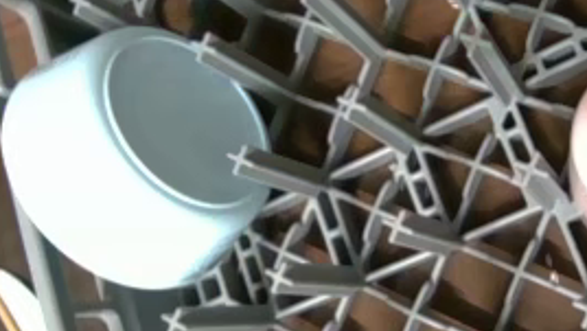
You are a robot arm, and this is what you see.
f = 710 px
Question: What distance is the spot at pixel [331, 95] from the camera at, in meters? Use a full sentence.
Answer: The camera sees the spot at pixel [331, 95] at a depth of 0.382 m.

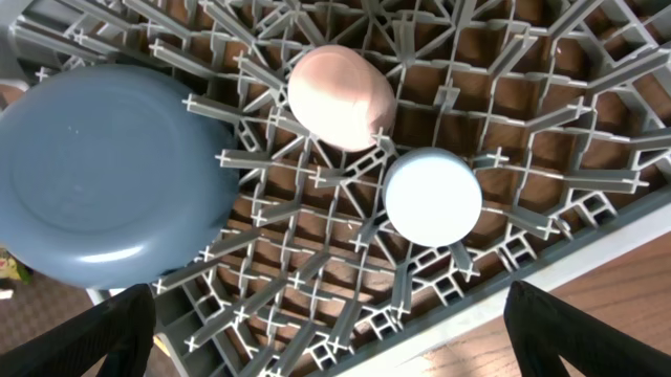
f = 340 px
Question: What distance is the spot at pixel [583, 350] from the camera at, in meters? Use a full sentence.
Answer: The camera sees the spot at pixel [583, 350] at a depth of 0.063 m.

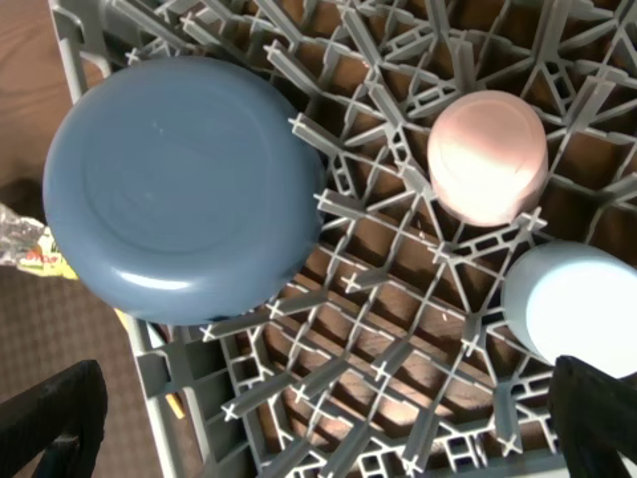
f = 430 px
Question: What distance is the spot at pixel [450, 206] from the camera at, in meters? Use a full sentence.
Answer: The camera sees the spot at pixel [450, 206] at a depth of 0.270 m.

